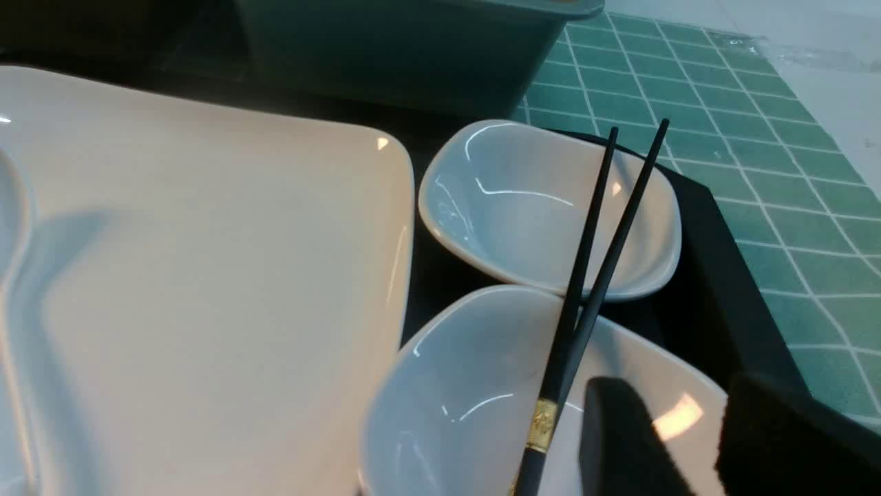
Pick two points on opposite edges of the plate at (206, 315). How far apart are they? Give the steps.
Physical span ≈ 15.2 cm
Opposite edges: (20, 281), (407, 281)
Span in the image = 407 − 20 = 387 px
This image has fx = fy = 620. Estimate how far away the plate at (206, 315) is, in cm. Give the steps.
Depth = focal length × physical span ÷ span in the image = 620 × 15.2 ÷ 387 = 24.4 cm
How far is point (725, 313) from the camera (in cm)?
26.6
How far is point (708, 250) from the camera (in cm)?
29.8
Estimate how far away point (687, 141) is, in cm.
44.2
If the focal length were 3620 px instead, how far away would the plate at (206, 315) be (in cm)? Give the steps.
Depth = focal length × physical span ÷ span in the image = 3620 × 15.2 ÷ 387 = 142.2 cm
